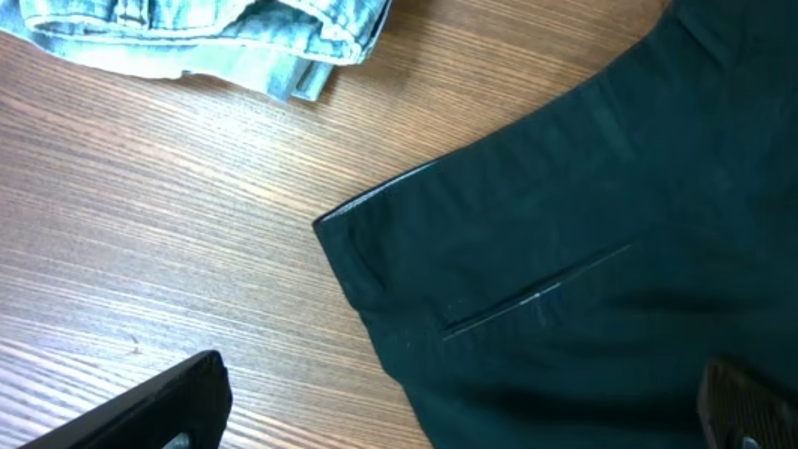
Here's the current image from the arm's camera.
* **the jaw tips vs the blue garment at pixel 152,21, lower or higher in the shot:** lower
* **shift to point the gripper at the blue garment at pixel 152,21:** left by 150 mm, up by 49 mm
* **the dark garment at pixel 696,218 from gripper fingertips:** 246 mm
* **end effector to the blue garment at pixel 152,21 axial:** 173 mm
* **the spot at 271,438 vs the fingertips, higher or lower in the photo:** lower
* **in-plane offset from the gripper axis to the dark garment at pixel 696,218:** right by 139 mm, down by 66 mm
